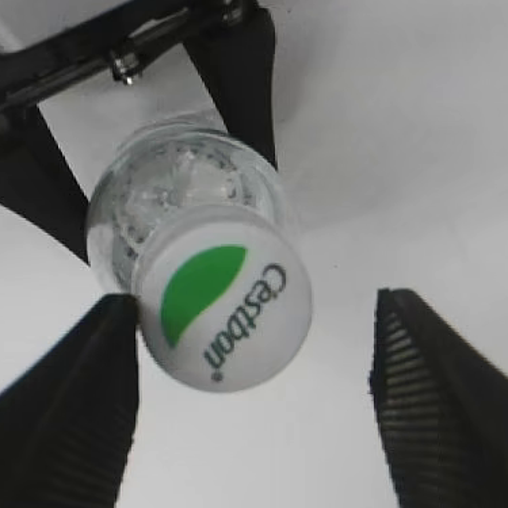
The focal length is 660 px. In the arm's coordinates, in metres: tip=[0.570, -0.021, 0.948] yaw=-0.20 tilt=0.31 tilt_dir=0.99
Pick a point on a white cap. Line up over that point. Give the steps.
White cap: pixel (226, 309)
Where the gripper would land: (260, 341)
Error right in the picture ≈ -0.007 m
Error up in the picture ≈ 0.009 m
Picture right, in the arm's axes = (cos(yaw), sin(yaw)) = (cos(-0.20), sin(-0.20)) = (0.980, -0.199)
Picture up, in the arm's axes = (-sin(yaw), cos(yaw)) = (0.199, 0.980)
Move = error right × picture right + error up × picture up = -0.007 × (0.980, -0.199) + 0.009 × (0.199, 0.980) = (-0.005, 0.010) m
Target = tip + move = (0.570, -0.021) + (-0.005, 0.010) = (0.565, -0.011) m
Distance to move = √((-0.005)² + 0.010²) = 0.011 m
Lined up to begin with (within 0.02 m)? 0.011 < 0.02, so yes
